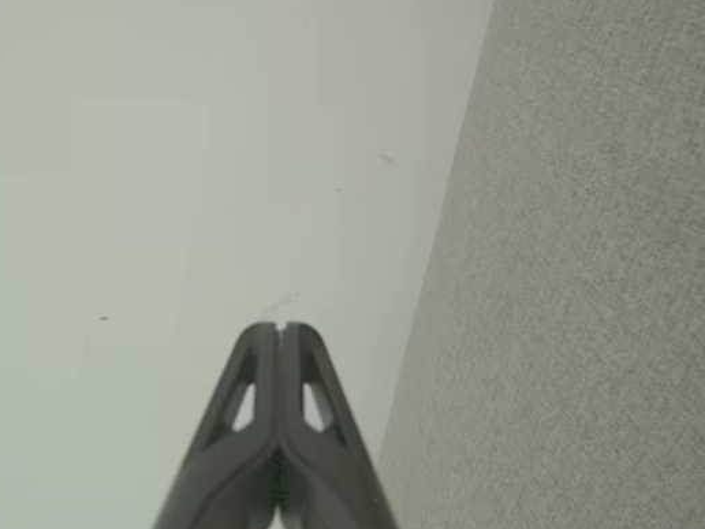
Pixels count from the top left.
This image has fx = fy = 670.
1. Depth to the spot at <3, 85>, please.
40.9 centimeters.
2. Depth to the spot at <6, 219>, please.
43.2 centimeters.
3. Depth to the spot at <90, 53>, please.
41.5 centimeters.
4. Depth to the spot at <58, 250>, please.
44.7 centimeters.
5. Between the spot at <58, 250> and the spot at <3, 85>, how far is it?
11.4 centimeters.
